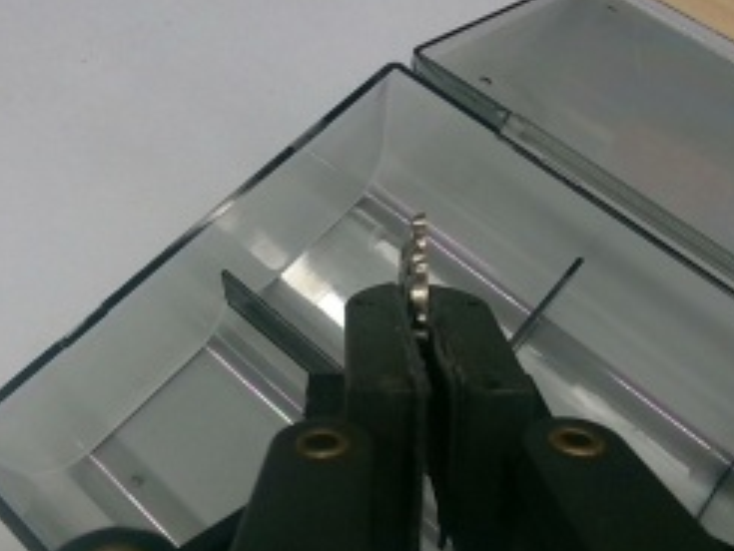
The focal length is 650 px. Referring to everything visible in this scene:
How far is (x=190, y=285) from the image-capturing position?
0.139m

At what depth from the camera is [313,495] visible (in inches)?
2.46

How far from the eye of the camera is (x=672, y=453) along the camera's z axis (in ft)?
0.524

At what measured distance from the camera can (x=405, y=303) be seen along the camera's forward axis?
0.102 metres

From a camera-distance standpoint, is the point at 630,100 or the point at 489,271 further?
the point at 630,100

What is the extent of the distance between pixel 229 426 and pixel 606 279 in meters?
0.107

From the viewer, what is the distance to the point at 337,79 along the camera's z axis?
212 millimetres

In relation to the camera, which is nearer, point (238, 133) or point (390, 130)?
point (390, 130)

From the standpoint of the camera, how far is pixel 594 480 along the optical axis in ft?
0.210

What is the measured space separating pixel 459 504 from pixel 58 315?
128 mm

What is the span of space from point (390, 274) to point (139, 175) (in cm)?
7.9

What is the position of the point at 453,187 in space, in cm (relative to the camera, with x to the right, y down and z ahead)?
(2.5, -2.5, 18.7)

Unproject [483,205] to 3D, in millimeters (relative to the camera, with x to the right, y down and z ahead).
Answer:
(32, -19, 183)

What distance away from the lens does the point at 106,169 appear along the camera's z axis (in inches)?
7.46

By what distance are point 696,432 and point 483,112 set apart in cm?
9.6

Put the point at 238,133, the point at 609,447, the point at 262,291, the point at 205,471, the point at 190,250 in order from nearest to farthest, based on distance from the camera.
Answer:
the point at 609,447, the point at 190,250, the point at 205,471, the point at 262,291, the point at 238,133

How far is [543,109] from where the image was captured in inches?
8.34

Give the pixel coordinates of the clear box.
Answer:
(172, 393)
